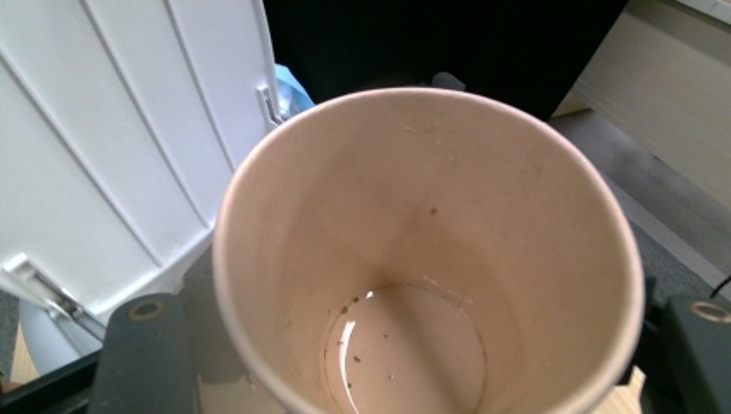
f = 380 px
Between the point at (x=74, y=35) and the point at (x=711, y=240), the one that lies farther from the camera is the point at (x=711, y=240).
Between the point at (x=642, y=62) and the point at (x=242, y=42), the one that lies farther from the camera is the point at (x=642, y=62).
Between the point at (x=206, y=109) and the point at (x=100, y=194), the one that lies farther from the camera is the point at (x=206, y=109).
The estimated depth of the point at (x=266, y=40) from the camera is 22 centimetres.
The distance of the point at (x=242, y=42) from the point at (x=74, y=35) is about 8 centimetres.
